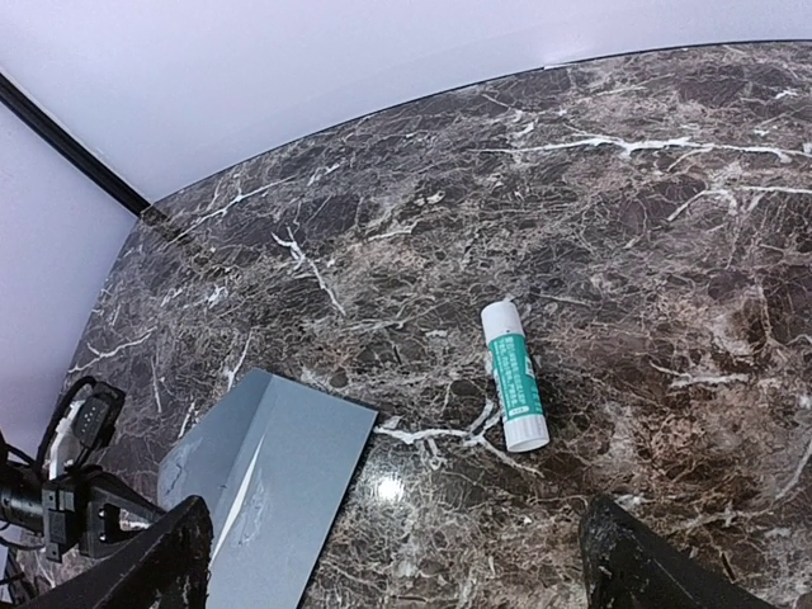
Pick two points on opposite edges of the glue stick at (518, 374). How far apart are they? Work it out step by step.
Physical size ≈ 2.2 cm
Edges: (496, 379), (533, 372)
Size in pixels = √((533 − 496)² + (379 − 372)²) = 38 px
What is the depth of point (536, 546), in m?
0.200
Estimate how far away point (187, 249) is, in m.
0.553
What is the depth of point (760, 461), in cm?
16.1
